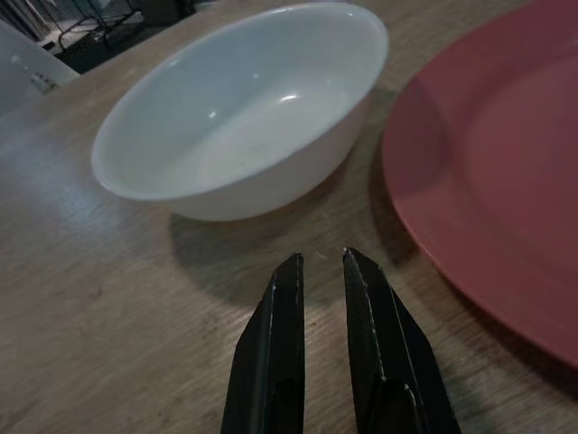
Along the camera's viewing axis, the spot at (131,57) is 438 millimeters out.
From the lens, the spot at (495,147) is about 146 millimeters away.
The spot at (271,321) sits 78 millimeters from the camera.
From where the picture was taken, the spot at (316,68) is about 214 millimeters away.
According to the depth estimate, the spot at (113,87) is 387 millimeters from the camera.
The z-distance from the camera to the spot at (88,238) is 221 millimeters.
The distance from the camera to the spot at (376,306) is 79 millimeters.
